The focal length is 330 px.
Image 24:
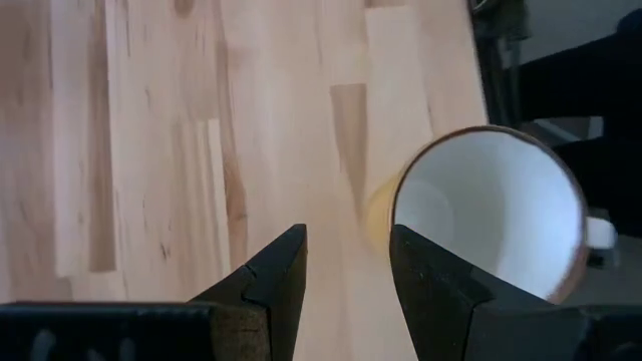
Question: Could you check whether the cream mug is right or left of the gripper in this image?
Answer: right

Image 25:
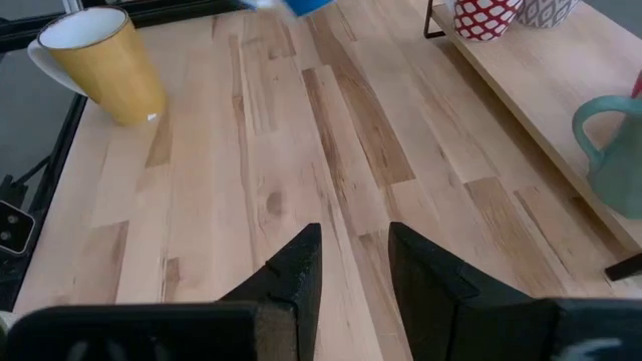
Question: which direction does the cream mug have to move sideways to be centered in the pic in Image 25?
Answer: right

